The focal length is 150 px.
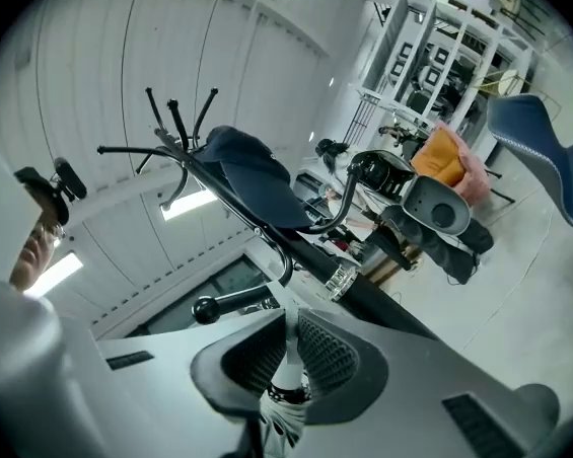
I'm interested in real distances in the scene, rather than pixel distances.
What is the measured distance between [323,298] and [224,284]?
2.047 m

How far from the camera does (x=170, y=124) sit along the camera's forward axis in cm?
118.7

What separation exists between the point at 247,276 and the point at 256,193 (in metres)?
3.433

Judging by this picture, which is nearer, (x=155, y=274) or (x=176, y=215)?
(x=176, y=215)

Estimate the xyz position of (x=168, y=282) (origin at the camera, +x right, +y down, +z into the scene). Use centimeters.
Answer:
(-214.5, 94.5, 231.4)

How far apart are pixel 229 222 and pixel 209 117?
6.350ft

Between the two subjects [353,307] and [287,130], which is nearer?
[353,307]

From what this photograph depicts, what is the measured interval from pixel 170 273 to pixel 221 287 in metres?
1.058

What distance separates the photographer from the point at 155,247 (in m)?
1.857

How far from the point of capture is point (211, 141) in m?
0.205

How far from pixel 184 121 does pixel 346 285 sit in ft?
6.596

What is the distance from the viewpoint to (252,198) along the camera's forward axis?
17.7 centimetres

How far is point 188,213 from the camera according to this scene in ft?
6.742

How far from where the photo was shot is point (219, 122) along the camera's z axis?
159.3cm

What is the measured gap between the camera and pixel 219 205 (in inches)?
97.80

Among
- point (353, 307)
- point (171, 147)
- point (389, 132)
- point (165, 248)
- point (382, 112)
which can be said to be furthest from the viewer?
point (382, 112)

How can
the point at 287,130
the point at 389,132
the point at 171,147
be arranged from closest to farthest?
the point at 171,147
the point at 287,130
the point at 389,132

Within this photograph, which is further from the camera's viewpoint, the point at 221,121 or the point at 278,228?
the point at 221,121

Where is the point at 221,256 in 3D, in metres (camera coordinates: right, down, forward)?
(-1.345, 0.569, 3.015)

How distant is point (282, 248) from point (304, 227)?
1.57 inches

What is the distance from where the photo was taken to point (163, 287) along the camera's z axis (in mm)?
2233

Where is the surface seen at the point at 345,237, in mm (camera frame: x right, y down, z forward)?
(1567, 224, 3913)

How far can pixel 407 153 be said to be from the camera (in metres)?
2.613
